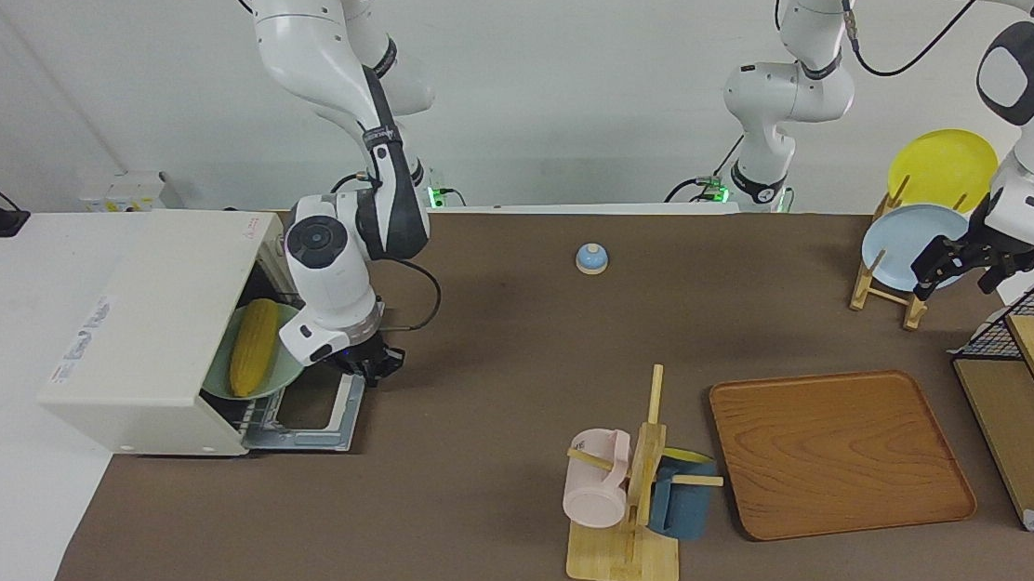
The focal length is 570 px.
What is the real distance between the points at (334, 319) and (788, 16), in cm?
92.9
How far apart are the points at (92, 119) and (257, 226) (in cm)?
126.9
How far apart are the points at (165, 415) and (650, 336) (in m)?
0.757
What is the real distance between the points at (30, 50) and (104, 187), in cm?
43.9
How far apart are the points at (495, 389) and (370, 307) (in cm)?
29.3
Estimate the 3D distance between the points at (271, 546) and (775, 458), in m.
0.776
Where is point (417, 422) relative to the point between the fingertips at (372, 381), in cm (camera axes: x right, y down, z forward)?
8.0, 6.7, -1.5
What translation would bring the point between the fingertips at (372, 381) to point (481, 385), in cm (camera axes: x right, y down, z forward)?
18.0, 0.9, 2.7
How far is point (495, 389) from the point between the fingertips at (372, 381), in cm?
20.6
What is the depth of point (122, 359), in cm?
77.2
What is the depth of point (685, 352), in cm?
104.4
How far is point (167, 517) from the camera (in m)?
0.857
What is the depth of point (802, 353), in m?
1.042
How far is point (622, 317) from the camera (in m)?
1.086
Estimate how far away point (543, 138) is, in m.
1.819
